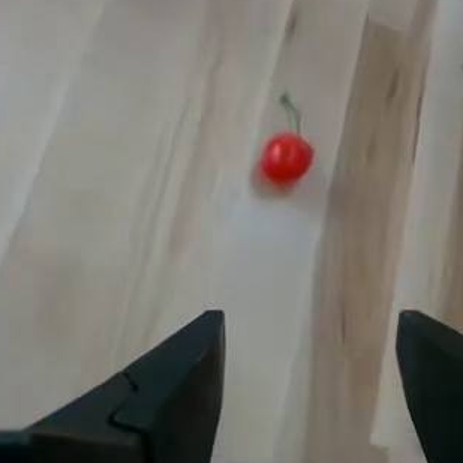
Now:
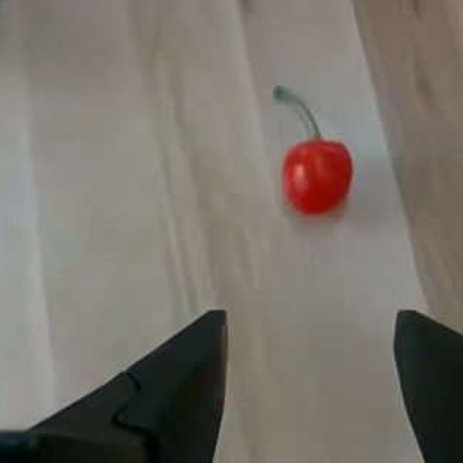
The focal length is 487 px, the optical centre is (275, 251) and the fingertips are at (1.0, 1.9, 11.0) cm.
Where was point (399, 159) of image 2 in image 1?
[336, 181]
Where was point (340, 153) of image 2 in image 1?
[308, 153]
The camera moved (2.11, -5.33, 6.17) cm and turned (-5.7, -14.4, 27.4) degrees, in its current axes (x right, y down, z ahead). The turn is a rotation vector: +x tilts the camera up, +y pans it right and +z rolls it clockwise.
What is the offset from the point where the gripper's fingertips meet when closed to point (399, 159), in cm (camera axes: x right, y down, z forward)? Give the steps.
Match in image 1: (336, 181)
Lens distortion: small
Without the rotation = (336, 181) rotated by (5.7, 14.4, -27.4) degrees = (410, 75)
Parallax in y = 75 − 159 = -84 px
Pixels from centre = 75 − 251 = -176 px
Depth = (focal length × move down − pixels from centre × move ahead) ÷ parallax = (487 × (-5.33) − (-176) × 6.17) ÷ (-84) = (-2595.71 − (-1085.92)) ÷ (-84) = -1509.79 ÷ (-84) = 18.0 cm
Right of the camera = (x − centre x) × depth ÷ focal length = (399 − 275) × 18.0 ÷ 487 = 4.6 cm
Down from the camera = (y − centre y) × depth ÷ focal length = (159 − 251) × 18.0 ÷ 487 = -3.4 cm
From the fingertips = (right, down, depth) − fingertips = (4.6, -3.4, 18.0) − (1.0, 1.9, 11.0) = (3.6, -5.3, 7.0) cm
Is that point where the fingertips would close? no
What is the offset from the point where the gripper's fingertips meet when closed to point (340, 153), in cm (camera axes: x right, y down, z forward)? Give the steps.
Match in image 1: (308, 153)
Lens distortion: small
Without the rotation = (308, 153) rotated by (5.7, 14.4, -27.4) degrees = (368, 64)
Parallax in y = 64 − 153 = -89 px
Pixels from centre = 64 − 251 = -187 px
Depth = (focal length × move down − pixels from centre × move ahead) ÷ parallax = (487 × (-5.33) − (-187) × 6.17) ÷ (-89) = (-2595.71 − (-1153.79)) ÷ (-89) = -1441.92 ÷ (-89) = 16.2 cm
Right of the camera = (x − centre x) × depth ÷ focal length = (340 − 275) × 16.2 ÷ 487 = 2.2 cm
Down from the camera = (y − centre y) × depth ÷ focal length = (153 − 251) × 16.2 ÷ 487 = -3.3 cm
From the fingertips = (right, down, depth) − fingertips = (2.2, -3.3, 16.2) − (1.0, 1.9, 11.0) = (1.2, -5.2, 5.2) cm
Is that point where the fingertips would close? no
